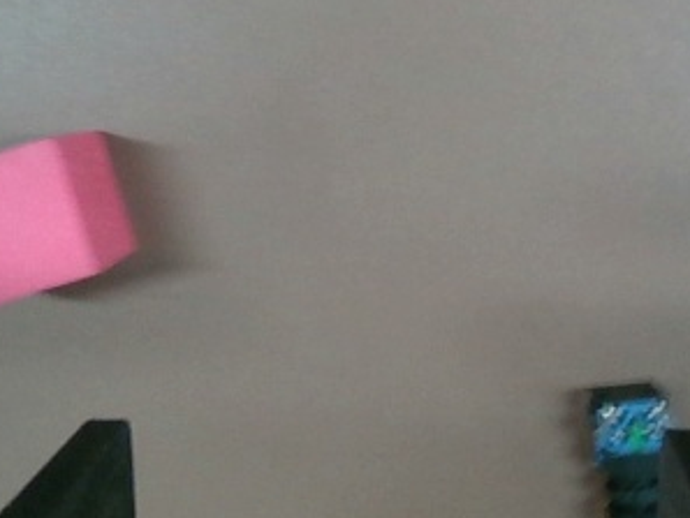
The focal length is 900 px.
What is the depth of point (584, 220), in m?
0.434
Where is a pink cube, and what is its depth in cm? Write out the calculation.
Position in the image: (21, 220)
Edge pixels: (6, 151), (47, 289)
Size in pixels = √((47 − 6)² + (289 − 151)²) = 144 px
Physical size ≈ 5.8 cm
Depth = focal length × physical size / size in pixels = 900 × 5.8 / 144 = 36.2 cm
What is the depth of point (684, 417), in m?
0.443
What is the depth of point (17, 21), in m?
0.413
